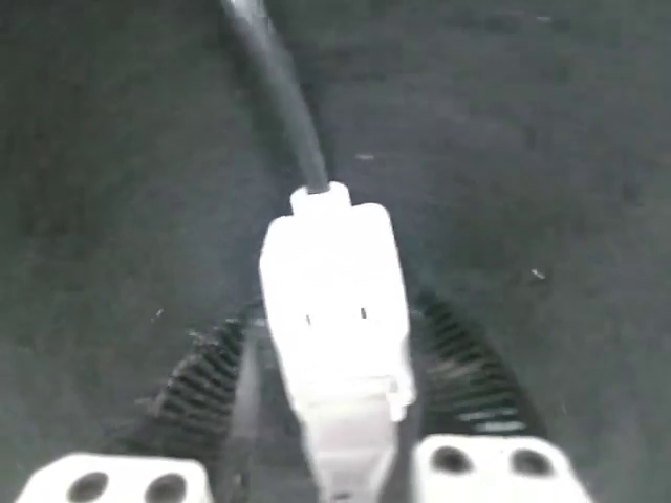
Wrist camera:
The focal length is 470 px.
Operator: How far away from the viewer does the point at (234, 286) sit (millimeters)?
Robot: 124 millimeters from the camera.
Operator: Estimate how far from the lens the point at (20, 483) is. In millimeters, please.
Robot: That's 157 millimeters.
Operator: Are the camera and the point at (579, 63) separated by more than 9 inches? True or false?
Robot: false
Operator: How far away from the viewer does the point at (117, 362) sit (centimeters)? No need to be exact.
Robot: Around 13 centimeters.
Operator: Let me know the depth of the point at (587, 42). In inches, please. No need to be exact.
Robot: It's 4 inches away.
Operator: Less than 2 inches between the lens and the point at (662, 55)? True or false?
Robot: false
